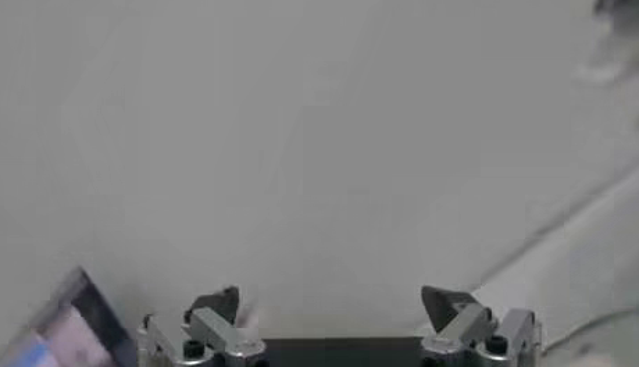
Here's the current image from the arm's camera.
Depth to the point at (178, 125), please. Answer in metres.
Estimated at 0.76 metres.

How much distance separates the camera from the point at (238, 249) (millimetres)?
About 781 millimetres from the camera.

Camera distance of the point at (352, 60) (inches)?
About 27 inches.

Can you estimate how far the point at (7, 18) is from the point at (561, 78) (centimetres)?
approx 91 centimetres

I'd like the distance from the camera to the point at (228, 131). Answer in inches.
Close to 29 inches.

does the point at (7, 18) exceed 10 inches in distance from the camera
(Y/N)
Y

